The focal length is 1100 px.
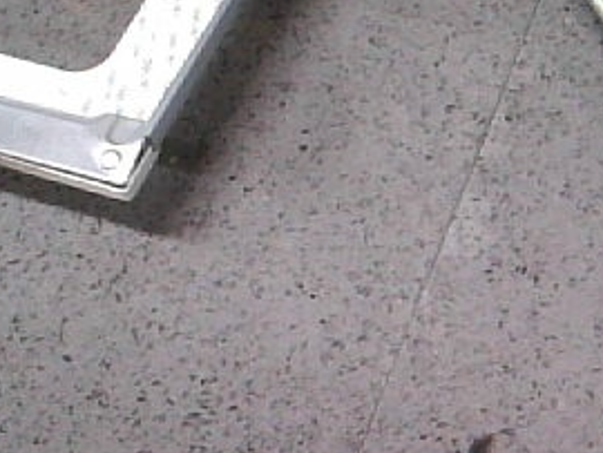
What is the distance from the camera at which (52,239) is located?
0.40 m

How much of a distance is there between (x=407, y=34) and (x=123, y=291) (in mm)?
148

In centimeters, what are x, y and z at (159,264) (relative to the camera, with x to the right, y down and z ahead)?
(-4.8, 1.3, 38.3)

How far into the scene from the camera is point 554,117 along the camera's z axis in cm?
39.7

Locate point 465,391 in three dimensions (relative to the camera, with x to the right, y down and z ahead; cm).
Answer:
(5.1, 5.2, 34.0)

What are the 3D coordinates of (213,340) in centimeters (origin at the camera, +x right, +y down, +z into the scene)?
(-2.8, 3.7, 36.3)

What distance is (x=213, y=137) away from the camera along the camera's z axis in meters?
0.41

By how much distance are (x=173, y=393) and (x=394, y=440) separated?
72 mm

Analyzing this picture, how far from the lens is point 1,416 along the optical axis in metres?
0.36

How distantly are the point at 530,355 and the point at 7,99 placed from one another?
0.19 metres

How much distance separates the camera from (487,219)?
1.234 feet

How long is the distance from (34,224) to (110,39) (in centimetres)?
8.8

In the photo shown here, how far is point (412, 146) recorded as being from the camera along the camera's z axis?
39.8cm

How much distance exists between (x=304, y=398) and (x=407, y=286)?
52 millimetres

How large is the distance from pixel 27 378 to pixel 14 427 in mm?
17

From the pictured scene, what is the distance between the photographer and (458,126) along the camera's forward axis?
400 millimetres

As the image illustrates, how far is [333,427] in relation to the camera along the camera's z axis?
340 millimetres

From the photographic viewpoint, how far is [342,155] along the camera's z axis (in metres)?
0.40
